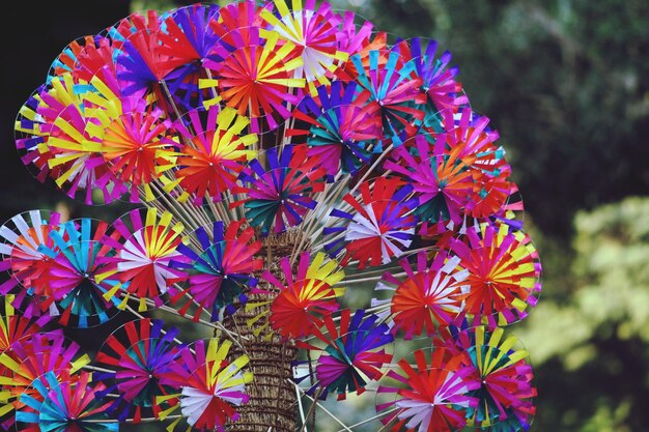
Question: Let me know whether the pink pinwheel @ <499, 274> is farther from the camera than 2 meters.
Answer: yes

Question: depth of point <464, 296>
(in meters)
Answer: From the viewpoint of this photo, point <464, 296> is 2.75 meters away.

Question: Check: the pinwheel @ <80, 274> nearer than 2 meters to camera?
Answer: no

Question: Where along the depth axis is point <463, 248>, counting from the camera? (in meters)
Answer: Seen from the camera, point <463, 248> lies at a depth of 2.77 meters.

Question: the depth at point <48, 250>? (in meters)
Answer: Point <48, 250> lies at roughly 2.74 meters from the camera.

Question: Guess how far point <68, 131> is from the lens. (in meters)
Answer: The distance between the lens and point <68, 131> is 2.75 meters.

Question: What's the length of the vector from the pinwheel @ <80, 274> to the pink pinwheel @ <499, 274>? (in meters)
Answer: The pinwheel @ <80, 274> and the pink pinwheel @ <499, 274> sit about 0.78 meters from each other.

